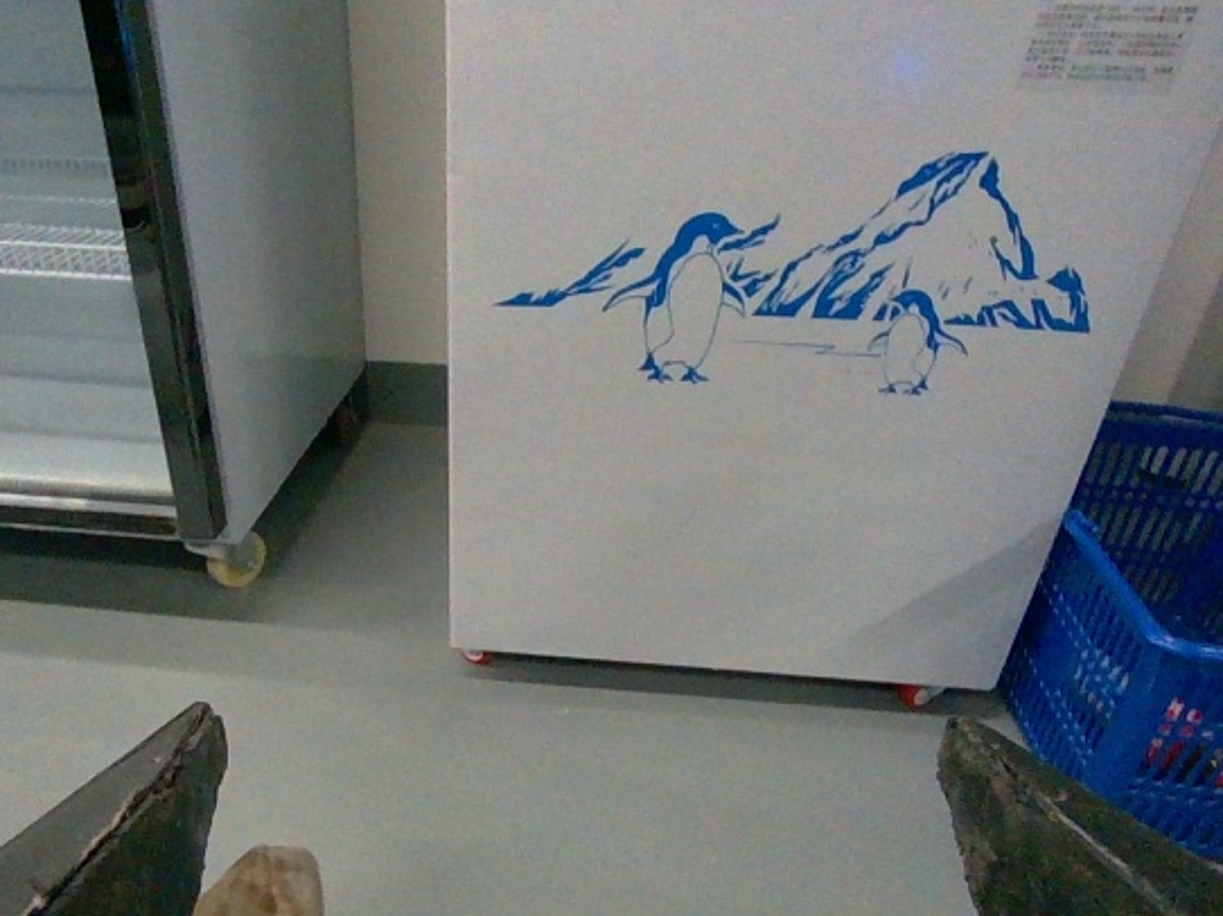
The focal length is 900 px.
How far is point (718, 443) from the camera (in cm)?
69.4
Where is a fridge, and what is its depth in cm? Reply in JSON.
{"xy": [804, 269], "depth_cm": 62.0}
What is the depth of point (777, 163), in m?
0.585
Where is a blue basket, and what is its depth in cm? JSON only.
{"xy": [1115, 664], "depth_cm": 67.2}
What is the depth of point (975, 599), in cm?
74.8
